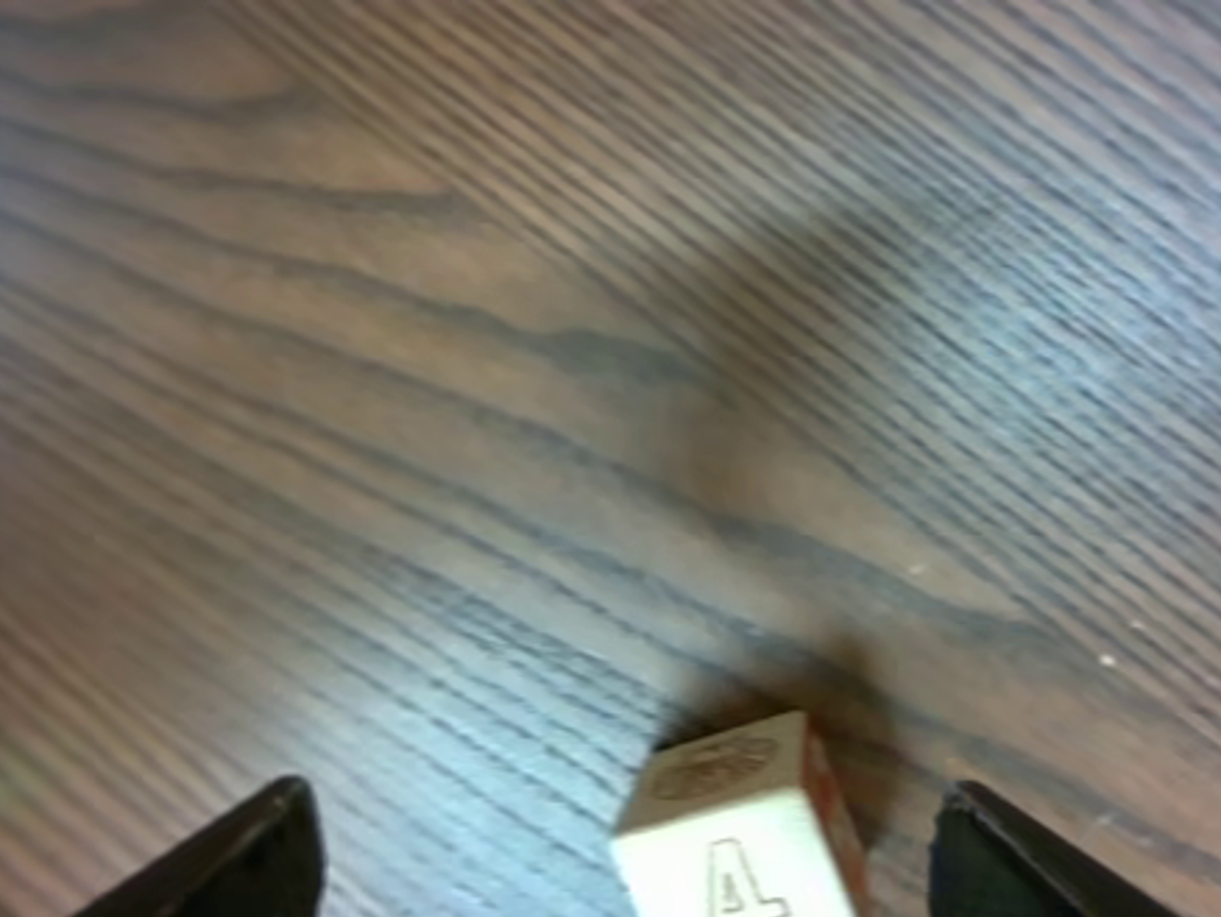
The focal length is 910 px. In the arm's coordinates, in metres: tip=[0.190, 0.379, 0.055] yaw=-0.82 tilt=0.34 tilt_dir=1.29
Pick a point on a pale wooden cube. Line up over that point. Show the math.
Pale wooden cube: at (737, 851)
Spot straight below the gripper: (688, 647)
Error right in the image ≈ 0.011 m
Error up in the image ≈ -0.019 m
Image right, in the arm's axes = (cos(yaw), sin(yaw)) = (cos(-0.82), sin(-0.82)) = (0.682, -0.731)
Image up, in the arm's axes = (-sin(yaw), cos(yaw)) = (0.731, 0.682)
Move = error right × image right + error up × image up = 0.011 × (0.682, -0.731) + (-0.019) × (0.731, 0.682) = (-0.006, -0.021) m
Target = tip + move = (0.190, 0.379) + (-0.006, -0.021) = (0.184, 0.358) m
Length of the move = √((-0.006)² + (-0.021)²) = 0.022 m
Lined up already (within 0.02 m)? 0.022 ≥ 0.02, so no
